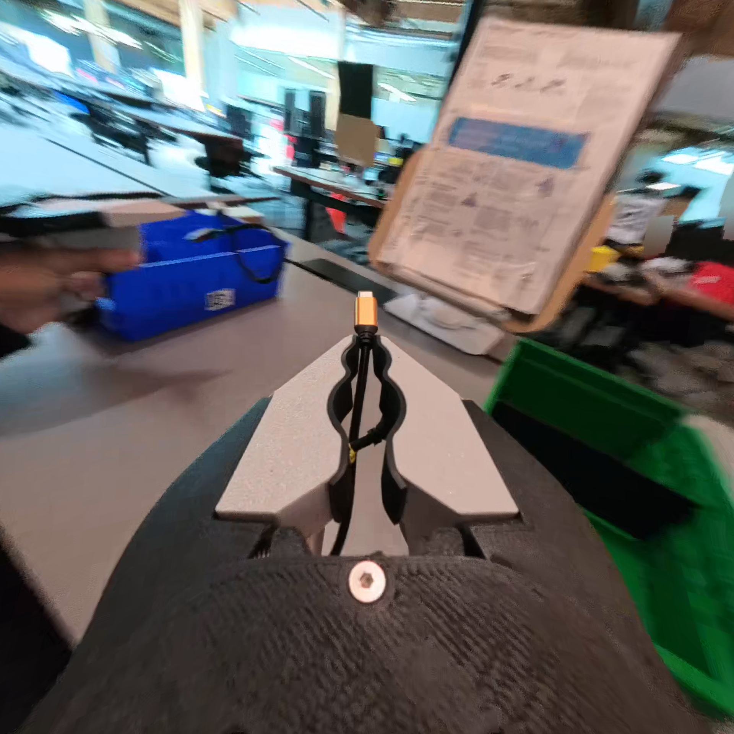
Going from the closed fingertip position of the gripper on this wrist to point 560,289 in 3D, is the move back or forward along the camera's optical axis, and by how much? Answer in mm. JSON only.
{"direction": "forward", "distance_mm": 321}

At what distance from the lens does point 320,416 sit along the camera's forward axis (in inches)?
3.45

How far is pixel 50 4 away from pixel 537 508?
25.547ft

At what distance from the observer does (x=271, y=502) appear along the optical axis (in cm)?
6.5

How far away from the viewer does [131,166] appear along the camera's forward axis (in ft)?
3.67

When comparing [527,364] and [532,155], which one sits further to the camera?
[532,155]

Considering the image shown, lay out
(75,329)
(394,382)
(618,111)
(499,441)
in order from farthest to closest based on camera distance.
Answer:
(618,111) → (75,329) → (394,382) → (499,441)

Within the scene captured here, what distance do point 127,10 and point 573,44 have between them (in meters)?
7.37

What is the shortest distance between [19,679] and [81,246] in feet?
0.98

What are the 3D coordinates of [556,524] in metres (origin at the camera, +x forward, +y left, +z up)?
(0.062, -0.038, -0.031)

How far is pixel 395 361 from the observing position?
0.11m

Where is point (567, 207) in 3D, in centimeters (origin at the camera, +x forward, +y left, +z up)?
(46.9, -30.5, 24.4)

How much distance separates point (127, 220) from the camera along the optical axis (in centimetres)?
26.5

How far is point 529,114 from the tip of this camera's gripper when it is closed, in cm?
57.6

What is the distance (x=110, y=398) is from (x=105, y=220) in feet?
0.59

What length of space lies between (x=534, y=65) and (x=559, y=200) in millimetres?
233

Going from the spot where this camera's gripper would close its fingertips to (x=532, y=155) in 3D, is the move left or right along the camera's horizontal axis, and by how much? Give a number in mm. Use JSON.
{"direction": "right", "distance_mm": 261}

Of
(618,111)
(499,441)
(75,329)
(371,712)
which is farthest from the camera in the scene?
(618,111)

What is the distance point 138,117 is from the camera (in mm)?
2639

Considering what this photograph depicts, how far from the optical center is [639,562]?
305 millimetres

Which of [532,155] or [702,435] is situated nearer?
[702,435]

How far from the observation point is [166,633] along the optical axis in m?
0.04

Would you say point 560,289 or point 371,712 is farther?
point 560,289

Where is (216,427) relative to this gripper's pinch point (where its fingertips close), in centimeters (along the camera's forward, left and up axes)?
(17.3, 16.0, -7.9)

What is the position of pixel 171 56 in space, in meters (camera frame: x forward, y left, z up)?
(4.932, 3.138, 4.969)

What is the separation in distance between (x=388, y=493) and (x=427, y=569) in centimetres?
2.7

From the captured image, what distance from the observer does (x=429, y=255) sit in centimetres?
53.5
